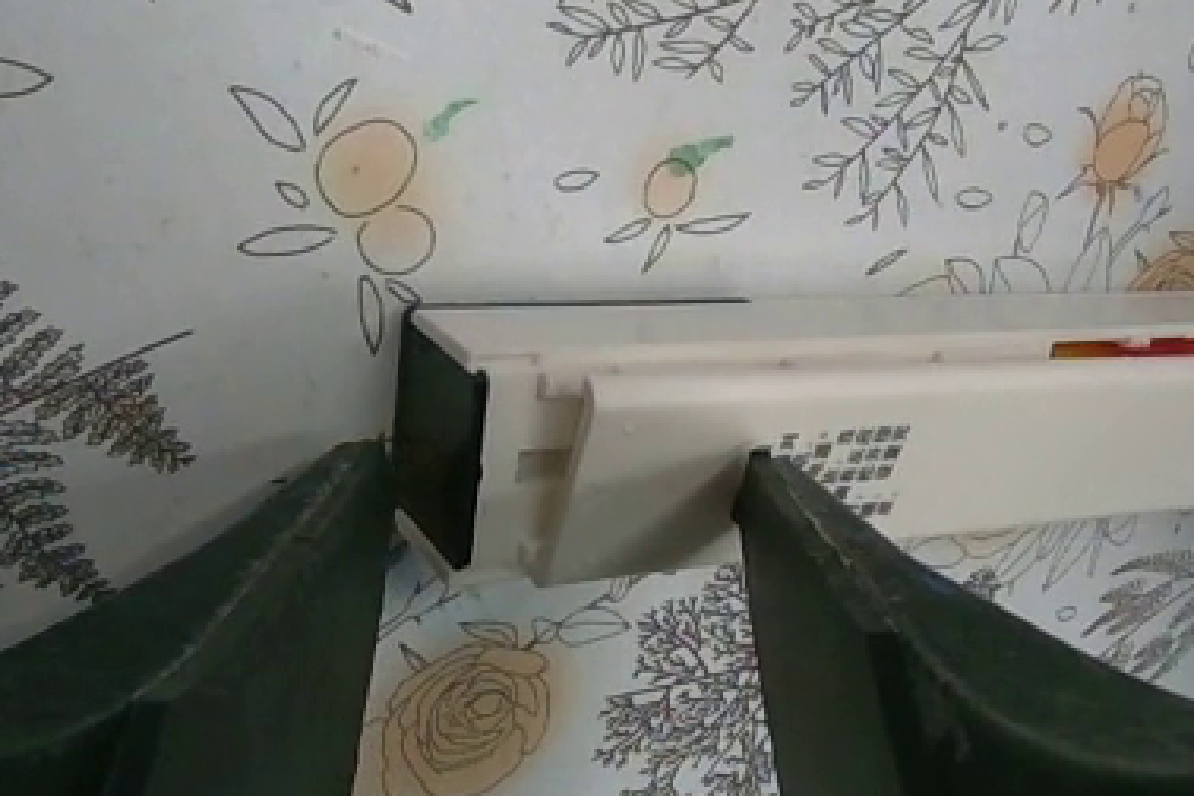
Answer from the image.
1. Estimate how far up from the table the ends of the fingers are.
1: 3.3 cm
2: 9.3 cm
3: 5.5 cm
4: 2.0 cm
4
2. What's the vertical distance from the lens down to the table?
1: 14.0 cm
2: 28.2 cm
1
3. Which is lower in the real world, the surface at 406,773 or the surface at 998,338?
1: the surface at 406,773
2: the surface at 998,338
1
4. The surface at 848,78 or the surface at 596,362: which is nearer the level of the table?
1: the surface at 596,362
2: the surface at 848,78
2
